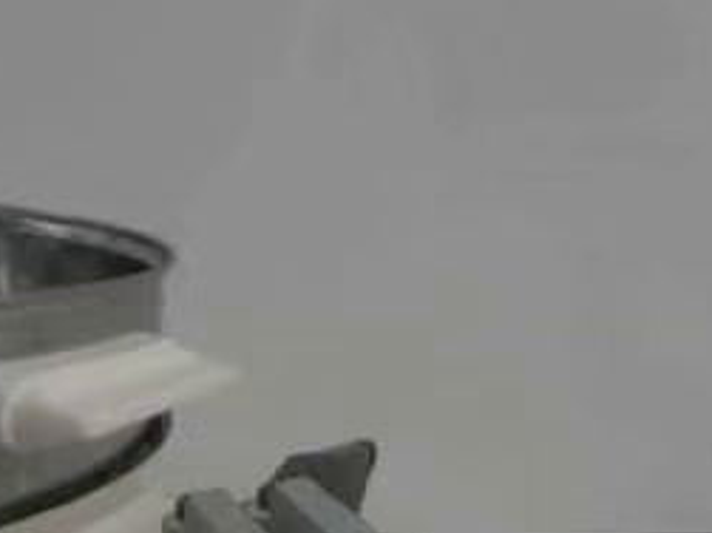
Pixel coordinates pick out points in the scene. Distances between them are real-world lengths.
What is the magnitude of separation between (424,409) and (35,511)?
0.359m

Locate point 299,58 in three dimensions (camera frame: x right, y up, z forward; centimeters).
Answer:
(-3.5, 14.1, 64.7)

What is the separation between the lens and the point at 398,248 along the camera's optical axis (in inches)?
25.26

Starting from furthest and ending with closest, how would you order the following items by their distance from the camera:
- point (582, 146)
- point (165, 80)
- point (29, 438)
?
point (165, 80)
point (582, 146)
point (29, 438)

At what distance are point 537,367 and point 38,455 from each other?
370mm

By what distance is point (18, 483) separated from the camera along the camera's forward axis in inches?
12.34

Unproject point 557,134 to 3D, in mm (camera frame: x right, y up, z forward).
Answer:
(132, 86, 594)

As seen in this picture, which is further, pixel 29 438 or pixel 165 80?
pixel 165 80

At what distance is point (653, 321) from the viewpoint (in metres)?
0.587

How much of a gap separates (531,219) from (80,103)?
1.091ft

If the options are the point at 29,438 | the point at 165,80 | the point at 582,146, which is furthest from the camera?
the point at 165,80

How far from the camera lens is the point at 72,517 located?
1.079 ft

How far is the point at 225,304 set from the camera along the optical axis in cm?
68.7

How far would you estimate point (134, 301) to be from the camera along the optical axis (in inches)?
14.01

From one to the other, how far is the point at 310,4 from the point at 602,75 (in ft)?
0.662

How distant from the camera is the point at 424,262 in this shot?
63.7cm

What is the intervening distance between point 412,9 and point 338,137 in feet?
0.323

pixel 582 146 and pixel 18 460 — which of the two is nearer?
pixel 18 460

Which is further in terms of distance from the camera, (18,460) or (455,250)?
(455,250)

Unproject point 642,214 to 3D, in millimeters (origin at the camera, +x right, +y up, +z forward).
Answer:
(185, 34, 582)

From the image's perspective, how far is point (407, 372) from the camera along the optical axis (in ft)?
2.124

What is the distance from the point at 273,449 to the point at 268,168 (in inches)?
7.86

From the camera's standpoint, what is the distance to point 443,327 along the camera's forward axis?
636 mm
